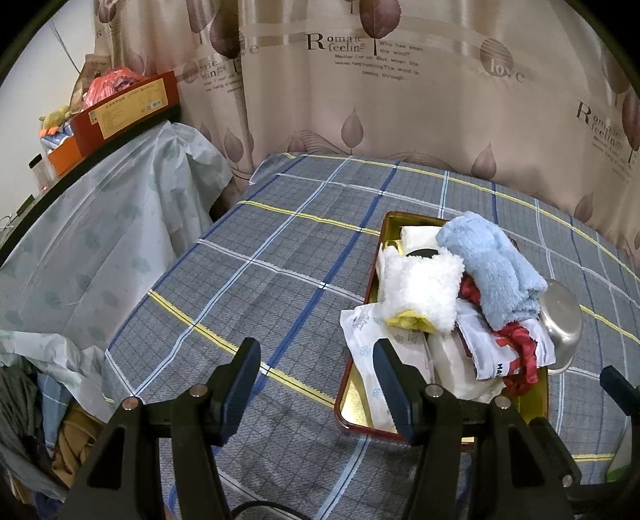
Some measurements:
The estimated depth of point x=440, y=223 from the camera is 25.5 cm.
The nearer to the camera, of point x=153, y=385 and point x=436, y=107, is point x=153, y=385.
In this image, the depth of point x=424, y=98 is roughly 32.6 cm.
